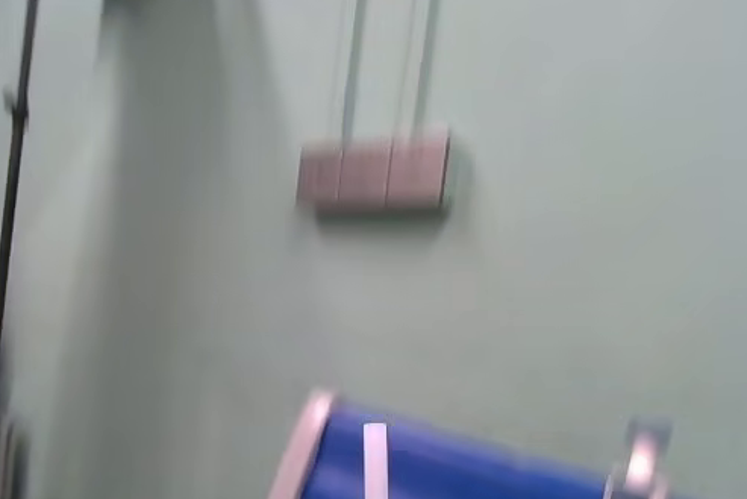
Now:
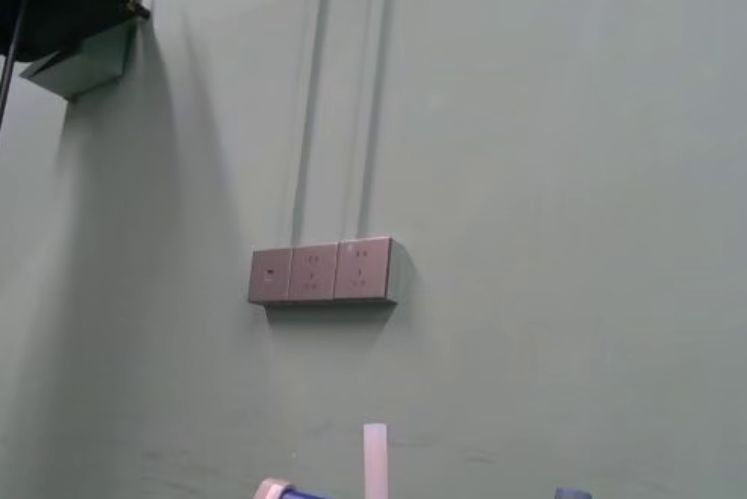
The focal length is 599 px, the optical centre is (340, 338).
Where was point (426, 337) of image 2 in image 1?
[484, 243]
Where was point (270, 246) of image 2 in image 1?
[319, 143]
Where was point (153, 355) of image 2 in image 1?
[202, 258]
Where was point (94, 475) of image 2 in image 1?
[149, 375]
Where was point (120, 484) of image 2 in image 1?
[174, 384]
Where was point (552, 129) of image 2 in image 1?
[643, 2]
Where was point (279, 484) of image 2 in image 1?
[328, 400]
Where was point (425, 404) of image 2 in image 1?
[480, 313]
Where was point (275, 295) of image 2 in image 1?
[324, 197]
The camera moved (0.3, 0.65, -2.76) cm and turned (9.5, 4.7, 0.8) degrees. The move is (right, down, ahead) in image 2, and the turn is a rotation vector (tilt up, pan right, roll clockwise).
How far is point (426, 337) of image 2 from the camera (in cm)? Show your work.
In image 1: (484, 243)
Lens distortion: small
Without the rotation = (484, 243) rotated by (-9.5, -4.7, -0.8) degrees = (431, 342)
Parallax in x = 431 - 426 = 5 px, too small to triangulate
Depth by eye ≈ 80.5 cm
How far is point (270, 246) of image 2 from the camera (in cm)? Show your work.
In image 1: (319, 143)
Lens distortion: small
Without the rotation = (319, 143) rotated by (-9.5, -4.7, -0.8) degrees = (269, 248)
Parallax in y = 248 - 246 = 2 px, too small to triangulate
Depth by eye ≈ 100.5 cm
